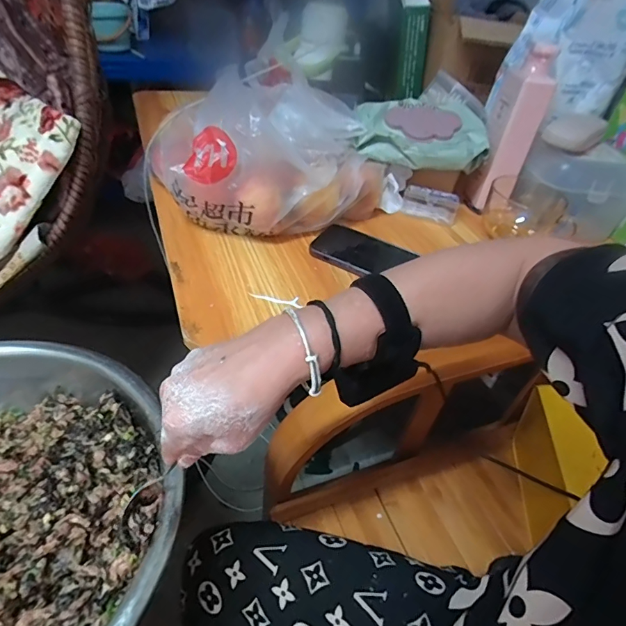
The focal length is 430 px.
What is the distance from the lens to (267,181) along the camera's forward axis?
21.37 inches

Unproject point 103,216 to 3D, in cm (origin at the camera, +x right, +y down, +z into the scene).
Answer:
(-69.0, -31.8, 142.5)

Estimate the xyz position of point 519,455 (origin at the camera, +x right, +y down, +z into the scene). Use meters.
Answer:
(0.347, 0.240, 0.726)

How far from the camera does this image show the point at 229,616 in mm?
459

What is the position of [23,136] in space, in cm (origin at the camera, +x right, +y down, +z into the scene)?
(-38.8, -23.7, 57.9)

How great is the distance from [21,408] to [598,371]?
600 mm

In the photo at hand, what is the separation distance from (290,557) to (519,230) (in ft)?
1.864

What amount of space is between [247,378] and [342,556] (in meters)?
0.313

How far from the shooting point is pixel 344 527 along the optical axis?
24.79 inches

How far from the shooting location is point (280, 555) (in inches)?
19.02

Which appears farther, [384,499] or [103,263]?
[103,263]

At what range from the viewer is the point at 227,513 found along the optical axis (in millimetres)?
955

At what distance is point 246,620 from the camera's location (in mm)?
453

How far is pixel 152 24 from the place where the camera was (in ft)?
5.509

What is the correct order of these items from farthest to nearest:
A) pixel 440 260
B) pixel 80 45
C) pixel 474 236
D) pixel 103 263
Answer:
pixel 103 263 → pixel 474 236 → pixel 80 45 → pixel 440 260

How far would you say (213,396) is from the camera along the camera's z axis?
0.940ft

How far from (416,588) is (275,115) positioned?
60.1 centimetres

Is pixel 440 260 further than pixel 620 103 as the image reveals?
No

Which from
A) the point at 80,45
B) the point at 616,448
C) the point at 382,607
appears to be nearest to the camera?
the point at 616,448

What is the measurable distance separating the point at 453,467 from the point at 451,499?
63 millimetres

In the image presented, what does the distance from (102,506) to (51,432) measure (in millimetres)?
94

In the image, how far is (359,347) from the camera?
1.006 ft

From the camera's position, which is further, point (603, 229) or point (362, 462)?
point (362, 462)
